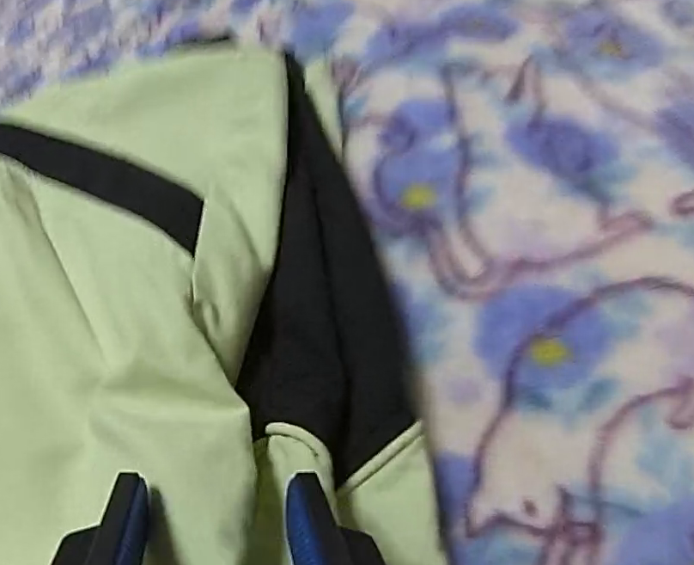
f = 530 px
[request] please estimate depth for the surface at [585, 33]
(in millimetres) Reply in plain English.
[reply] The surface at [585, 33] appears at a camera distance of 234 mm.
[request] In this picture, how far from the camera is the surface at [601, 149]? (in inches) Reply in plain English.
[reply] Measured from the camera, the surface at [601, 149] is 7.8 in away.
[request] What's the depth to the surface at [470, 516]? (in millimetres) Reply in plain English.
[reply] Along the camera's viewing axis, the surface at [470, 516] is 151 mm out.
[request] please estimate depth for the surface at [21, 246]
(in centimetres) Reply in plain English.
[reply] The distance between the lens and the surface at [21, 246] is 20.5 cm.
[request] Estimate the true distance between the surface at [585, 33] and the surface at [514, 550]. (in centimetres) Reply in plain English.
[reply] The actual distance between the surface at [585, 33] and the surface at [514, 550] is close to 24.0 cm.
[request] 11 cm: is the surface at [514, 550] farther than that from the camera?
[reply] yes
